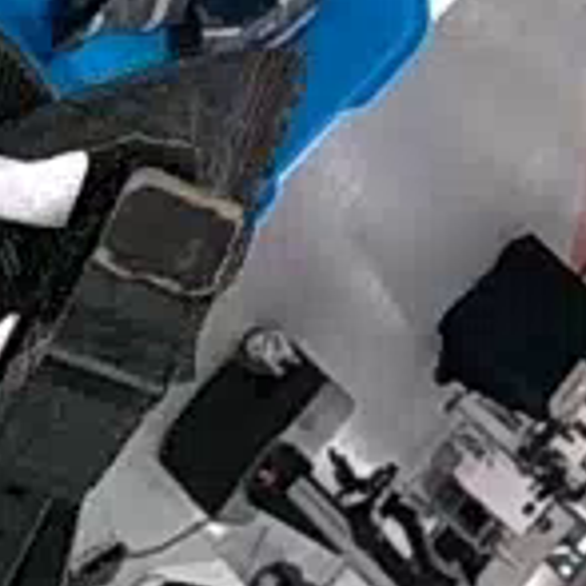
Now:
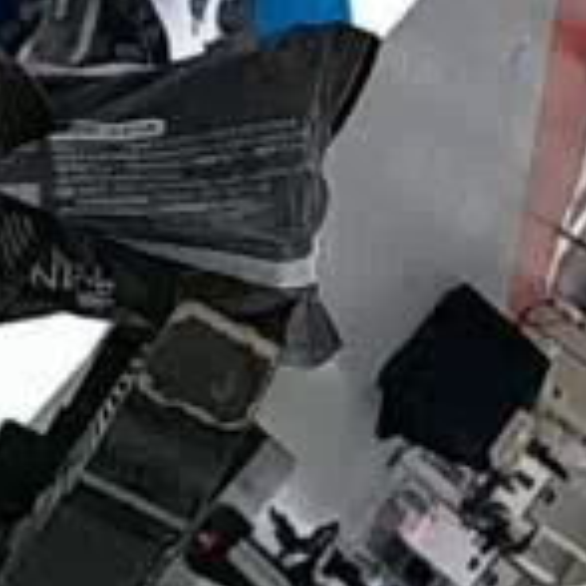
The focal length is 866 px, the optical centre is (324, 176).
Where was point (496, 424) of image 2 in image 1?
[556, 375]
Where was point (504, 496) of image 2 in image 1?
[562, 445]
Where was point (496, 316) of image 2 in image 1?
[559, 266]
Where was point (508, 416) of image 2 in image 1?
[569, 367]
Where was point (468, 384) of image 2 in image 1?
[529, 335]
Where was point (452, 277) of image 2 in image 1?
[515, 226]
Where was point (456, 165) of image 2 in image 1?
[525, 115]
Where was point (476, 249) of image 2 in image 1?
[541, 200]
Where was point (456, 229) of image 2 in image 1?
[522, 179]
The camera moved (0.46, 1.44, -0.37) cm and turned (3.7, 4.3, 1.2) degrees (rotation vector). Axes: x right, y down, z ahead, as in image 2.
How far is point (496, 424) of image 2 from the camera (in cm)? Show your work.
In image 1: (556, 375)
Lens distortion: small
Corrected for the turn = (556, 375) rotated by (-3.7, -4.3, -1.2) degrees = (496, 427)
Disparity in y = 427 - 424 = 3 px, too small to triangulate
Depth ≈ 469.2 cm
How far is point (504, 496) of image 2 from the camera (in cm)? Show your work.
In image 1: (562, 445)
Lens distortion: small
Corrected for the turn = (562, 445) rotated by (-3.7, -4.3, -1.2) degrees = (504, 498)
Disparity in y = 498 - 496 = 2 px, too small to triangulate
Depth ≈ 618.1 cm
